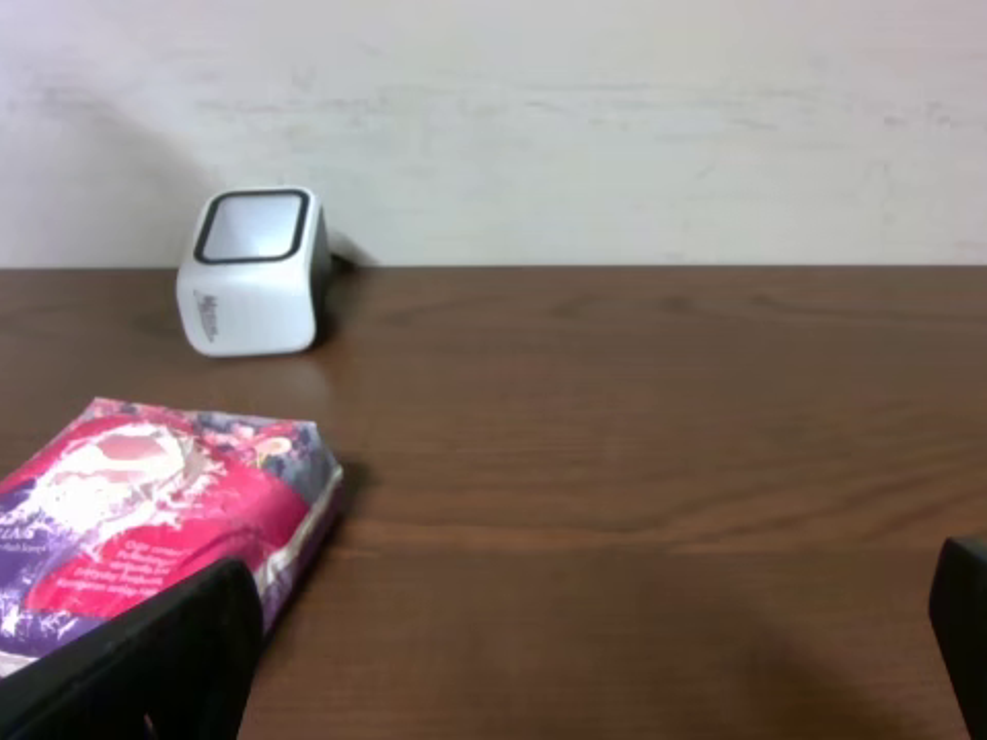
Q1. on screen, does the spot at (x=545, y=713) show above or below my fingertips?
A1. below

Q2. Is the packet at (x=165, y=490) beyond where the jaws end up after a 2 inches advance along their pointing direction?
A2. yes

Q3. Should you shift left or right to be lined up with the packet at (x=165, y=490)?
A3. left

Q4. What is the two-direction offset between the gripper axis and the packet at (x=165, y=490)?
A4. left: 6.5 inches, down: 3.2 inches

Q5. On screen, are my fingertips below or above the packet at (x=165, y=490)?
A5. below

